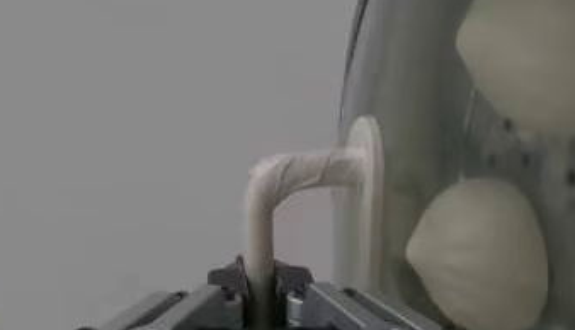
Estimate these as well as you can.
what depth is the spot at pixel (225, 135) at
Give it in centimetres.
49.8 cm
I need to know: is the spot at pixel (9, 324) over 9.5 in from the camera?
Yes
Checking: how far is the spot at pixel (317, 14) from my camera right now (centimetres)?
52.6 cm
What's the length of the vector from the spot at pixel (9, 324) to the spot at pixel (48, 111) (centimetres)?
17.9 cm
